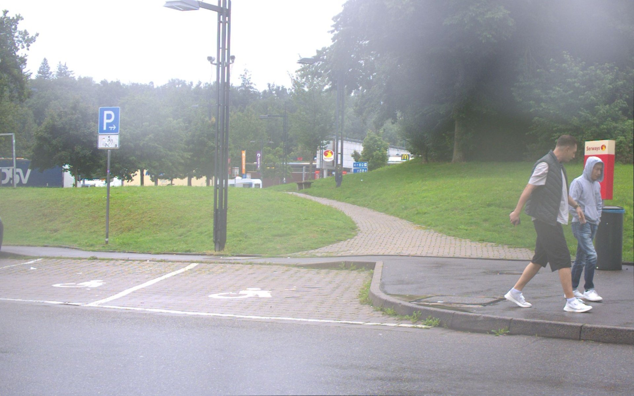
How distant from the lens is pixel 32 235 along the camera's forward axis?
2877 cm

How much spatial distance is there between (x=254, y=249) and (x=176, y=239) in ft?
10.4

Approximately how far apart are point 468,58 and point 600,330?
113 ft

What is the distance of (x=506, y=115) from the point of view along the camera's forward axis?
48.7m

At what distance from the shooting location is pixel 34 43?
5460 centimetres

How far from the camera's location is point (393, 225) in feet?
90.9

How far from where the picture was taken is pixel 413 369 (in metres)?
9.30

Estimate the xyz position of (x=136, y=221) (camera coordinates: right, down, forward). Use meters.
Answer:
(-4.47, 0.68, 28.29)

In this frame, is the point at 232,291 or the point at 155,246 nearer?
the point at 232,291

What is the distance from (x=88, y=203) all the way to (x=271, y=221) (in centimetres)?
678

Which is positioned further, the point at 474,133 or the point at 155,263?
the point at 474,133

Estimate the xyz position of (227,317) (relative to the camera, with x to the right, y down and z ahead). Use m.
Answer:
(-1.03, 1.44, 13.32)

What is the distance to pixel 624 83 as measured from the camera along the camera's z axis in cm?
4038

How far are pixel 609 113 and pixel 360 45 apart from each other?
10.2 m

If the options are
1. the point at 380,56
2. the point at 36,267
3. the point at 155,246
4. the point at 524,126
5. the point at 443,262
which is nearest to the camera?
the point at 443,262

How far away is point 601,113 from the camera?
4034 cm

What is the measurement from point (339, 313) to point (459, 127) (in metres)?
38.4

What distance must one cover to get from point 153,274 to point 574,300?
903cm

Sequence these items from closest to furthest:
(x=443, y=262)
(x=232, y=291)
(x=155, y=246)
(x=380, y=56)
1. (x=232, y=291)
2. (x=443, y=262)
3. (x=155, y=246)
4. (x=380, y=56)

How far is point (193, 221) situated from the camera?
2744cm

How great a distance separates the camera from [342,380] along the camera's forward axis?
28.9 ft

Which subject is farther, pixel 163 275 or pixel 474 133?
pixel 474 133

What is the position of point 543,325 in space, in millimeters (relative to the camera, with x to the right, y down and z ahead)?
(2230, 1273, 11038)
